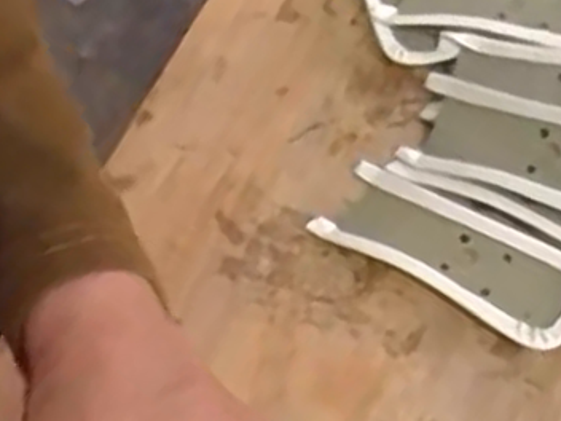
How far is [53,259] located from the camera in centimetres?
27.0

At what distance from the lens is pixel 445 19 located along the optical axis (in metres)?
0.483

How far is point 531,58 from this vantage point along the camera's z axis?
46.4 centimetres

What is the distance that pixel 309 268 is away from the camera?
0.438 metres

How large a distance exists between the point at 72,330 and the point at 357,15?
30.4 cm

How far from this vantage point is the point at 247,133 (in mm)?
476

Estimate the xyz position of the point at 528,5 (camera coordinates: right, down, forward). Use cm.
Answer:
(11.9, -9.9, 47.4)

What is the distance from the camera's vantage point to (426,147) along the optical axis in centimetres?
46.6

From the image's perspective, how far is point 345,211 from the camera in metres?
0.451

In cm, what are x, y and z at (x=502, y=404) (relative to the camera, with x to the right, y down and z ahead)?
(8.9, 7.7, 40.5)

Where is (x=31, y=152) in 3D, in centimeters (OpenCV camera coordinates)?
(-7.4, -1.7, 29.5)

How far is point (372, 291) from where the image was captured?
1.421ft

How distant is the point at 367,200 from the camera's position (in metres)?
0.453
